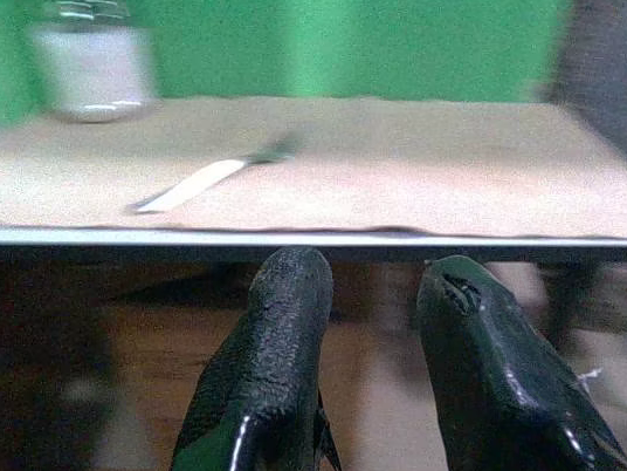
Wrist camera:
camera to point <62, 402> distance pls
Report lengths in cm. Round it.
93 centimeters

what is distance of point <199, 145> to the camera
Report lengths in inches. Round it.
18 inches

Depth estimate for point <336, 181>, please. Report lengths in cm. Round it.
40 centimeters

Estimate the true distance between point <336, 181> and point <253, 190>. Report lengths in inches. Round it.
3 inches

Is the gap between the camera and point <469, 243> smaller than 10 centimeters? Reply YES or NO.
NO

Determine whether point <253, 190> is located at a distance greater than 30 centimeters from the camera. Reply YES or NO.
YES

